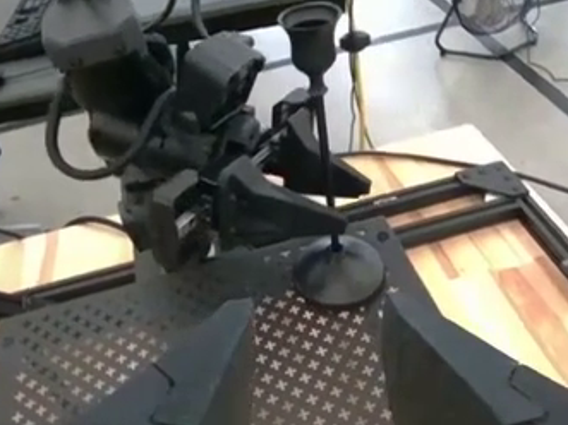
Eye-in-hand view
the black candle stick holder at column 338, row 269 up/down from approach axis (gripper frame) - Down: 12 centimetres.
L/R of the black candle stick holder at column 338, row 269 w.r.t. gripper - Right.
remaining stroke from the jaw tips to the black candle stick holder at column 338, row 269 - 27 centimetres.
